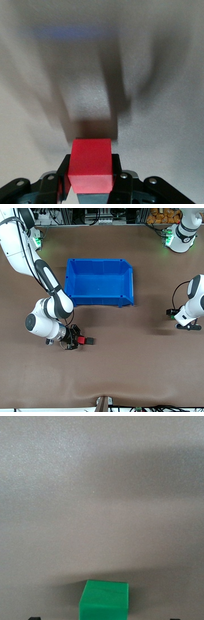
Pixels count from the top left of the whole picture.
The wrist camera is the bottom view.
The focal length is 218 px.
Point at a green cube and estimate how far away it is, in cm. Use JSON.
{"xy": [104, 611], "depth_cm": 14.6}
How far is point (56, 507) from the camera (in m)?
0.153
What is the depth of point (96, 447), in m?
0.139
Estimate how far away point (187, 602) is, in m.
0.177
